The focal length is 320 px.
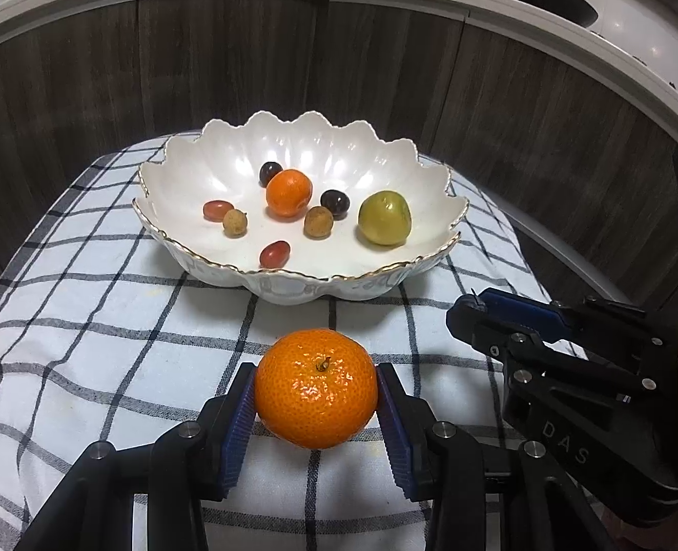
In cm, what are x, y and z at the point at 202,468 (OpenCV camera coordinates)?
(-3.2, 4.6, 6.0)

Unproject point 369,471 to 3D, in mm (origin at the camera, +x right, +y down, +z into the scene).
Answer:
(19, 108, 149)

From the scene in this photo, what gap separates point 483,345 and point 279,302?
0.390ft

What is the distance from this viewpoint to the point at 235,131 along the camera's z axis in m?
0.32

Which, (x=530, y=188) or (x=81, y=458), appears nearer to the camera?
(x=81, y=458)

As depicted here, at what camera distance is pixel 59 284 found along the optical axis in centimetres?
19.4

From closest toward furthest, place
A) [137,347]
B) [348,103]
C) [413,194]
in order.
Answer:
[137,347] → [413,194] → [348,103]

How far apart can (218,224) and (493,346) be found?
0.802 feet

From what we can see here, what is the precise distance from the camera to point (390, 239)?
26.4 cm

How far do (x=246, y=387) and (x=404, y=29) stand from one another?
0.69 m

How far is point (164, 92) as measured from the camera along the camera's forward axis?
0.47 m

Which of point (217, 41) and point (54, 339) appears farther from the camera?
point (217, 41)

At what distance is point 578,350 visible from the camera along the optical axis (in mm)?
237

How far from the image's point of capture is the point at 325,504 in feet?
0.44

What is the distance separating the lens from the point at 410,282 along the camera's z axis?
0.27 metres

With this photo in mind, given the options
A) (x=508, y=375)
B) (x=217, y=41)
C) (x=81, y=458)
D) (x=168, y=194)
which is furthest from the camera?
(x=217, y=41)

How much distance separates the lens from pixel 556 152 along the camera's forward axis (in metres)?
0.43

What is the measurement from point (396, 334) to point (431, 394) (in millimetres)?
52

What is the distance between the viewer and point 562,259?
19.82 inches

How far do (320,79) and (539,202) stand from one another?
1.938 ft

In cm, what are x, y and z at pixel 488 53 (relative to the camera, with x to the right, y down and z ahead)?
(27.9, -40.4, 42.0)

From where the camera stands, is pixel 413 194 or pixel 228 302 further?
pixel 413 194

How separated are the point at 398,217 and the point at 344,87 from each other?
578 millimetres
